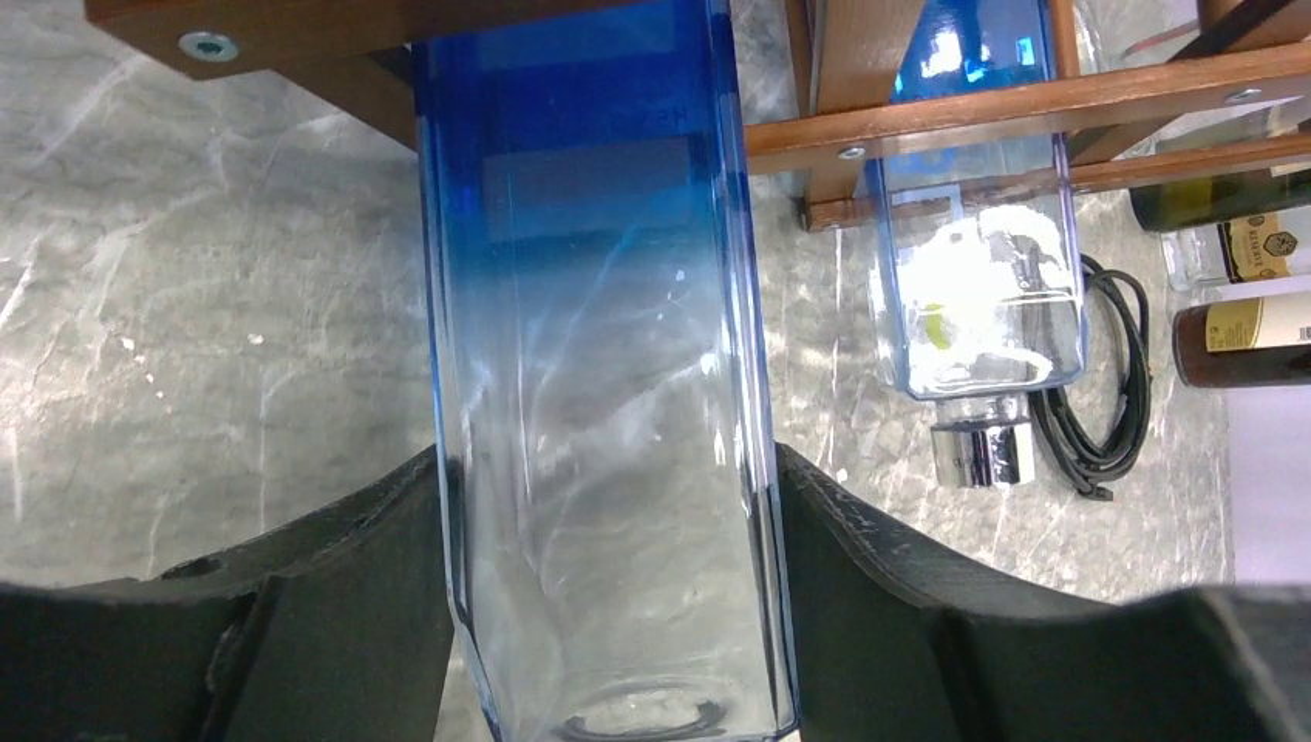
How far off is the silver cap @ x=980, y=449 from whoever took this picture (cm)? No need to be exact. 24 cm
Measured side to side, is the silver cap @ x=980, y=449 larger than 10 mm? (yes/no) yes
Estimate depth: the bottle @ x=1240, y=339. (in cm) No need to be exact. 54 cm
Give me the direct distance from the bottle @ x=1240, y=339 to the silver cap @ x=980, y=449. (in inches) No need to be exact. 19 in
